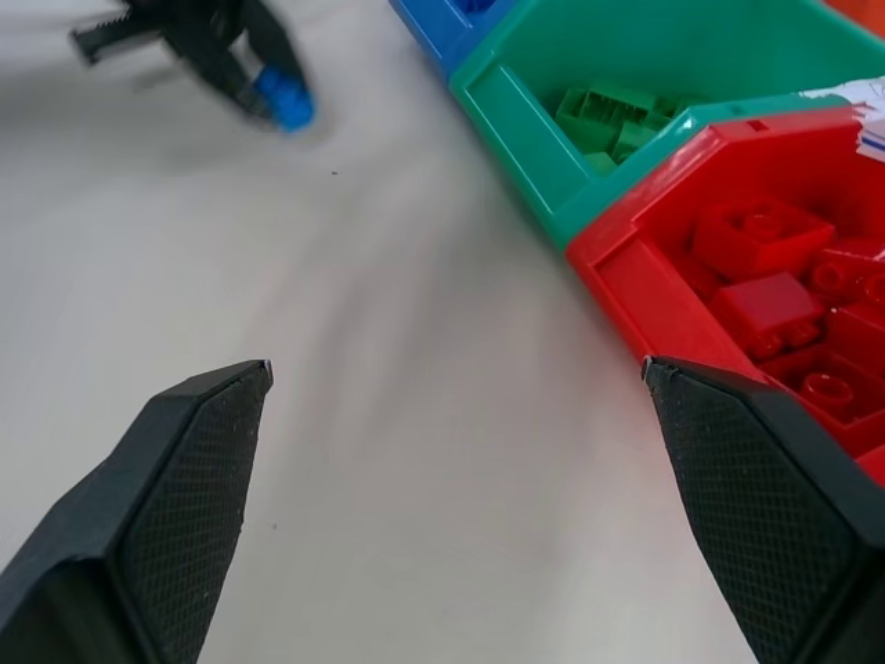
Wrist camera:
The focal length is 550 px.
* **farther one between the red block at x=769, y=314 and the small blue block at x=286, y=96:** The small blue block.
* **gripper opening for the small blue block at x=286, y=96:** 0.019 m.
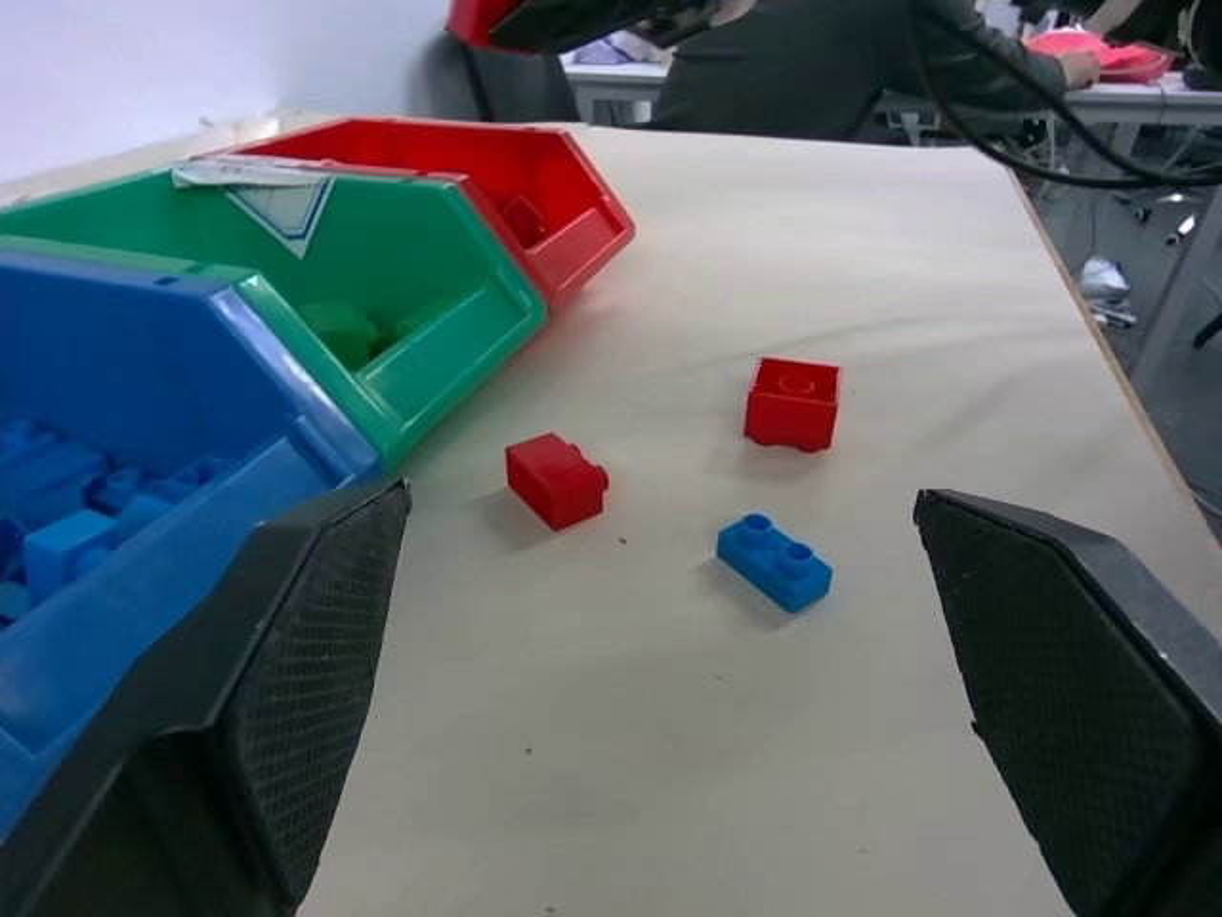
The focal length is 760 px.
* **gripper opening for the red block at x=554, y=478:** 0.023 m.
